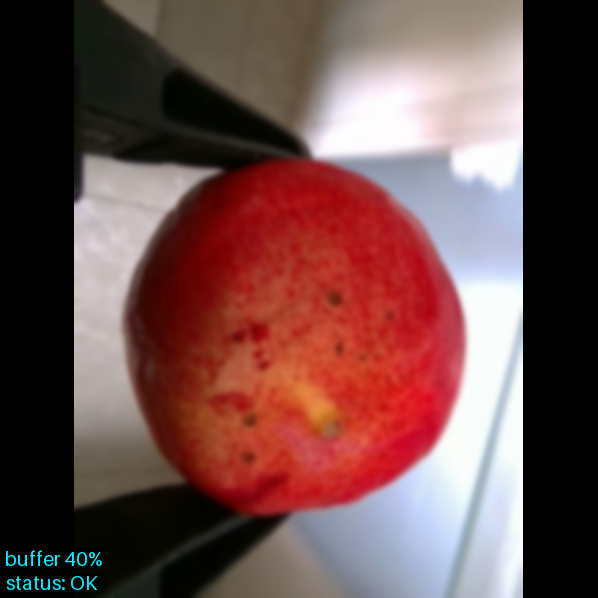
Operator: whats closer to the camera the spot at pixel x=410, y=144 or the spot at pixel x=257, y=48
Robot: the spot at pixel x=410, y=144
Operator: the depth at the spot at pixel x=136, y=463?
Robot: 1104 millimetres
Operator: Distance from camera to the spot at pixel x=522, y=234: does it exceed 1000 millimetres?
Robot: no
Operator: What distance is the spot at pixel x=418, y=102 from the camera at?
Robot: 750 millimetres
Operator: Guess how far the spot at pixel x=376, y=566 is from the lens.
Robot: 617 millimetres
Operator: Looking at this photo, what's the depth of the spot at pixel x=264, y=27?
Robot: 1031 millimetres
